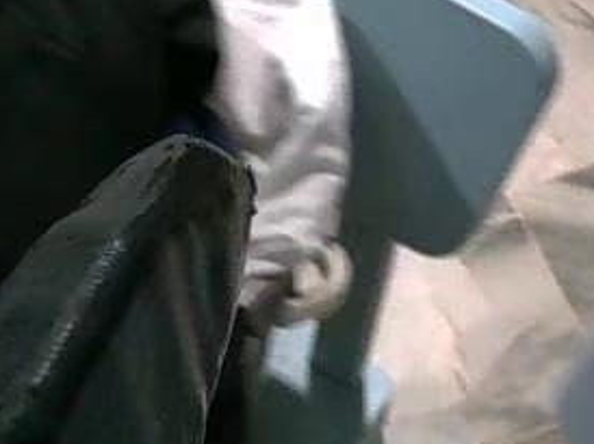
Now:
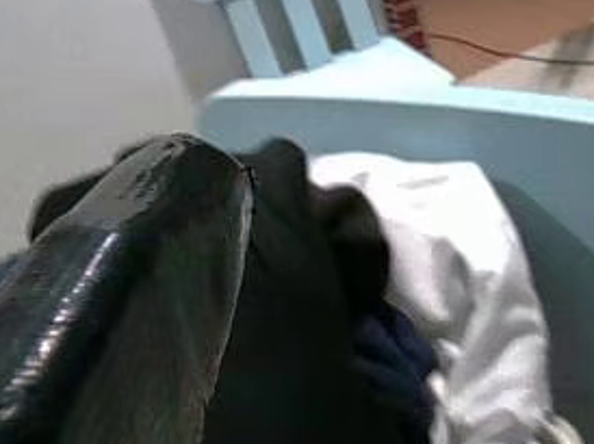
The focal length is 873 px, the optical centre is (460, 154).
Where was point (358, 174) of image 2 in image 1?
out of view
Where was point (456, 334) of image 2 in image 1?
[263, 151]
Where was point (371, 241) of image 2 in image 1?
[204, 47]
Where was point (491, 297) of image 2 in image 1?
[304, 130]
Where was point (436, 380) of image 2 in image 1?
hidden
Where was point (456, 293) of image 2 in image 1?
[274, 114]
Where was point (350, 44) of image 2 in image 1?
out of view
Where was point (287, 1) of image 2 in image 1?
out of view
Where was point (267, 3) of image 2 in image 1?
out of view
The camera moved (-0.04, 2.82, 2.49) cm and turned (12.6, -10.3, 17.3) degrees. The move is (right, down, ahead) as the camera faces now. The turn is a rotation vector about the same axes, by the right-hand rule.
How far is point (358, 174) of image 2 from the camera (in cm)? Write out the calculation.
In image 1: out of view, so can't triangulate
Estimated depth ≈ 53.2 cm
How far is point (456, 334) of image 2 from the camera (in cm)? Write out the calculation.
In image 1: (263, 151)
Lens distortion: small
Without the rotation = (263, 151) rotated by (-12.6, 10.3, -17.3) degrees = (455, 378)
Shift in y = 378 - 334 = 44 px
Pixels from centre = 378 - 154 = 224 px
Depth = (focal length × move down - pixels from centre × move ahead) / shift = (873 × 2.82 - 224 × 2.49) / 44 = (2461.86 - 557.76) / 44 = 1904.1 / 44 = 43.3 cm
